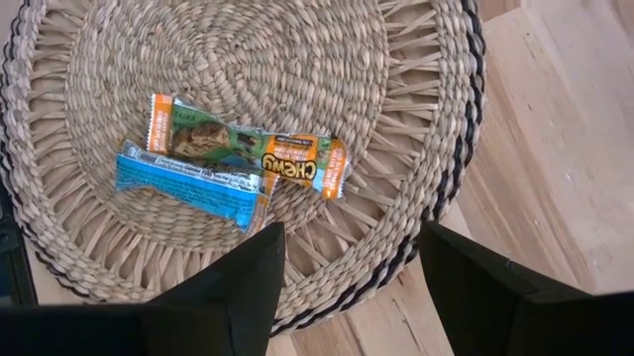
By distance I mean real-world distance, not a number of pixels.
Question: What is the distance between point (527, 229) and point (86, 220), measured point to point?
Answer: It comes to 311 millimetres.

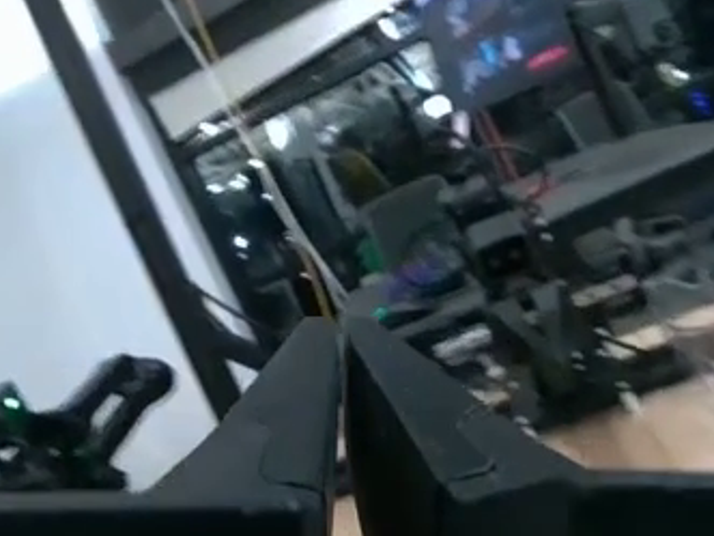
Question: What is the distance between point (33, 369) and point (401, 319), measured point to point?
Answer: It comes to 2282 millimetres.

